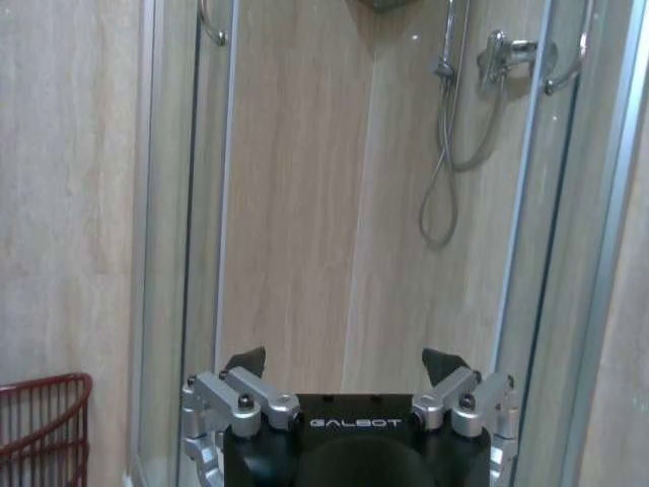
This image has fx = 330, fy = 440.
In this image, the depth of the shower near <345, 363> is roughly 147.3 cm.
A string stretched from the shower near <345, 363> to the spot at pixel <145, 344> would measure 82.8 cm.
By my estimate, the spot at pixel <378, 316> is 133.2 cm from the camera.
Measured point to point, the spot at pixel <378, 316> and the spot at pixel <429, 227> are 34.3 cm apart.
